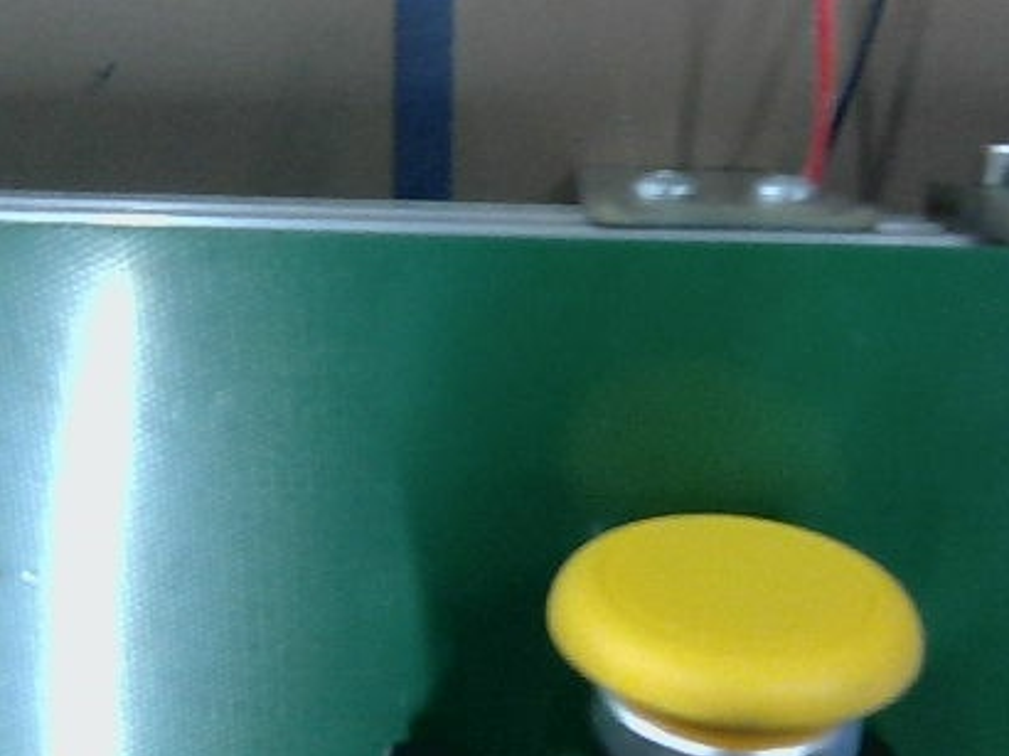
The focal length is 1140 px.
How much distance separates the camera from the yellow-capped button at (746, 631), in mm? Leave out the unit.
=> 116
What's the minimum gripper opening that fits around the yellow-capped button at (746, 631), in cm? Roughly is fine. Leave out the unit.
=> 4
